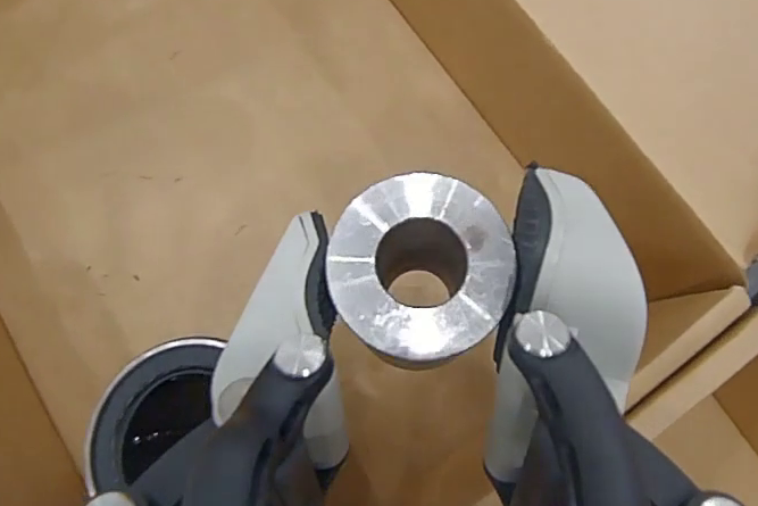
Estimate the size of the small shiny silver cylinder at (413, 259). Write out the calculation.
Physical span ≈ 3.9 cm
Endpoints: (353, 199), (488, 334)
Span in the image = √((488 − 353)² + (334 − 199)²) = 191 px
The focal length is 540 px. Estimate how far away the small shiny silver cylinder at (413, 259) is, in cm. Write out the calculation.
Depth = focal length × physical span ÷ span in the image = 540 × 3.9 ÷ 191 = 11.0 cm
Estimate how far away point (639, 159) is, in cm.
15.9
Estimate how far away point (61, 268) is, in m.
0.204
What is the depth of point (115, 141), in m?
0.219
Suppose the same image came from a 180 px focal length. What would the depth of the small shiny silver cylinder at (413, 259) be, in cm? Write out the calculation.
Depth = focal length × physical span ÷ span in the image = 180 × 3.9 ÷ 191 = 3.7 cm
